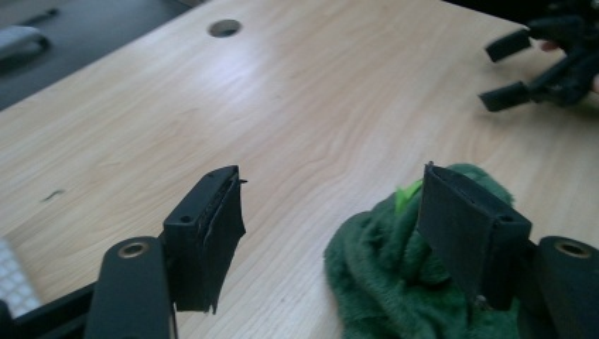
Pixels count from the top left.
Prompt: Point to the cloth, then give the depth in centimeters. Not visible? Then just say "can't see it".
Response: 394,276, 16 centimeters

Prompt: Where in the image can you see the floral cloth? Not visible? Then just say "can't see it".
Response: can't see it

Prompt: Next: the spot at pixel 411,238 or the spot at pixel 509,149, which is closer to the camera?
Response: spot at pixel 411,238

